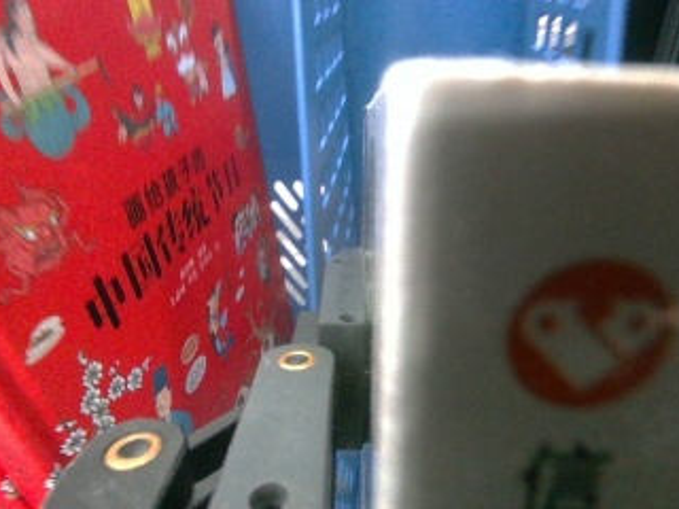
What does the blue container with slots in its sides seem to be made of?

It seems to be made of plastic.

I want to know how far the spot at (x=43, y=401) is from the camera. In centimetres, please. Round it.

11 centimetres.

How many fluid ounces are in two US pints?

There are 32 US fluid ounces in two US pints.

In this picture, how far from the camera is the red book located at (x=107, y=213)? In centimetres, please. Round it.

13 centimetres.

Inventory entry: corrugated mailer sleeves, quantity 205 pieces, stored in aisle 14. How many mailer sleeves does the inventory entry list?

The entry lists 205 pieces.

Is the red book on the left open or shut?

The red book is shut, with its illustrated cover showing.

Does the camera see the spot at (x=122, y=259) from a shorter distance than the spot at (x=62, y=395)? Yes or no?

No.

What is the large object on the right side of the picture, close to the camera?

A pale, box-like object with a red round logo

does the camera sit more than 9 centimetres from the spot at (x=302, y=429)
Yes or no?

No.

